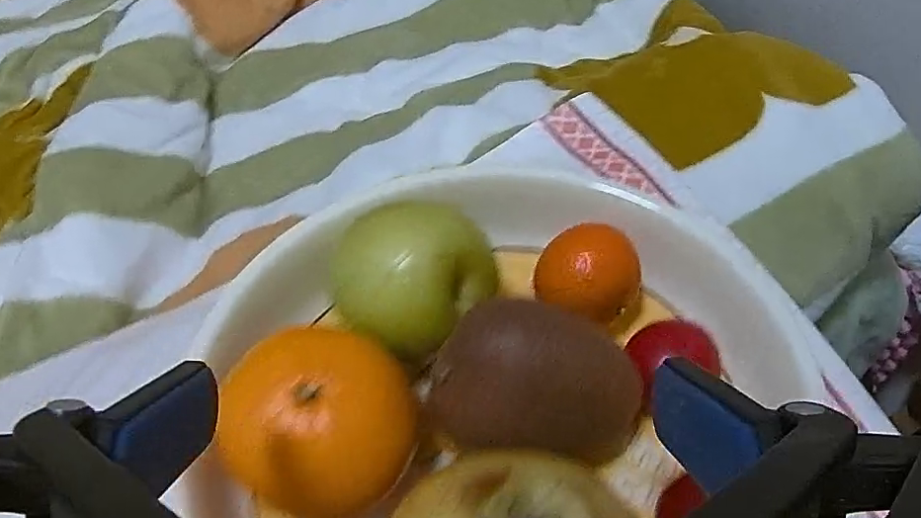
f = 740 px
The physical width of the large orange @ (315, 429) comes out to 5.5 cm.
In this image, the depth of the large orange @ (315, 429) is roughly 18.9 cm.
